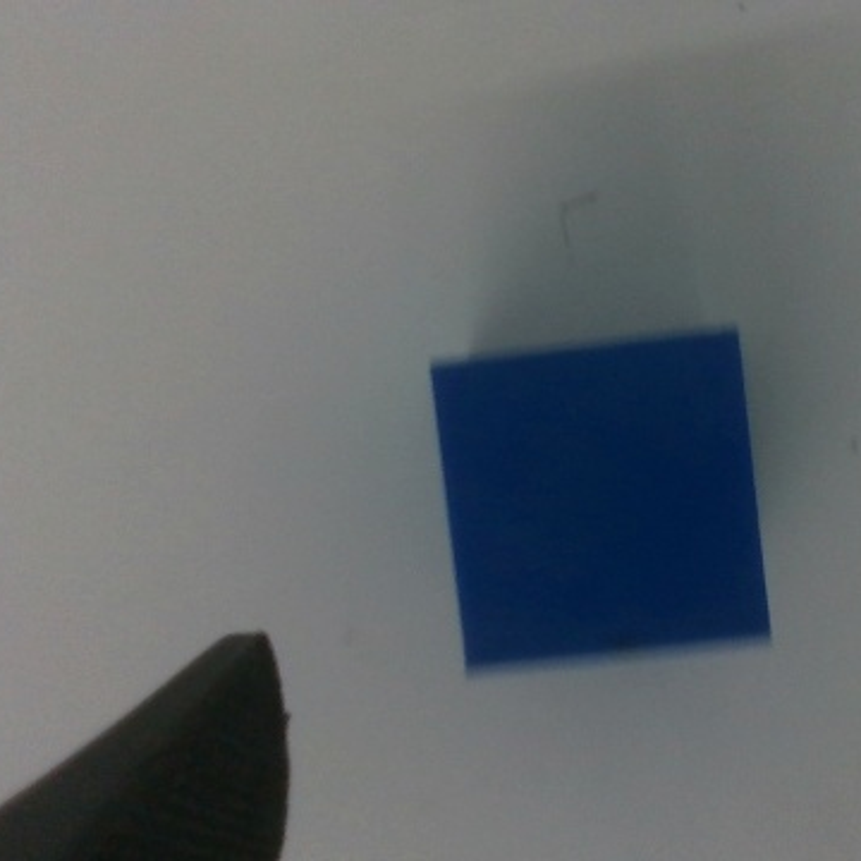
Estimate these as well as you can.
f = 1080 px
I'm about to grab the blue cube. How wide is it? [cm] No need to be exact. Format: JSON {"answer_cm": 5}
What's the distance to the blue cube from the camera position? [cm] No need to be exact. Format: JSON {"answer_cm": 18}
